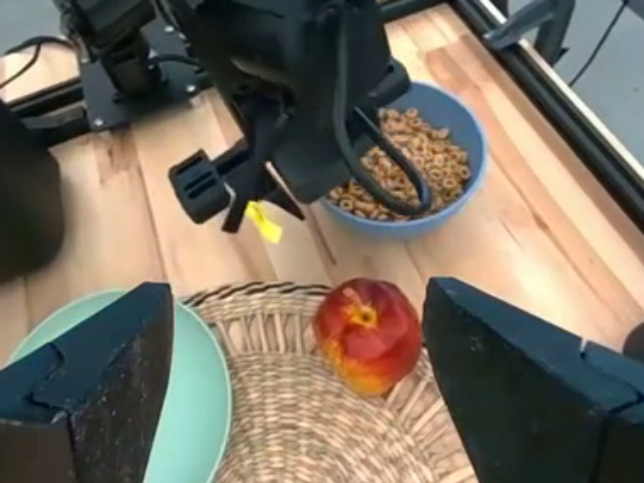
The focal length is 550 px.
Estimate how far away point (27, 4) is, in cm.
223.3
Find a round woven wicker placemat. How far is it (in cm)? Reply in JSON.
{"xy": [322, 443], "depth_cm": 40.4}
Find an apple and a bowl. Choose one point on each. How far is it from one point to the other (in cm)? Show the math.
Apple: at (365, 324), depth ≈ 36.3 cm
Bowl: at (439, 107), depth ≈ 47.7 cm
Offset across the image ≈ 18.6 cm
Depth offset = 47.7 − 36.3 = 11.4 cm
Total distance = √(offset across the image² + depth offset²) = √(18.6² + 11.4²) = 21.8 cm
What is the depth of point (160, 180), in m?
0.568
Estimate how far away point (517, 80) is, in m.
0.553
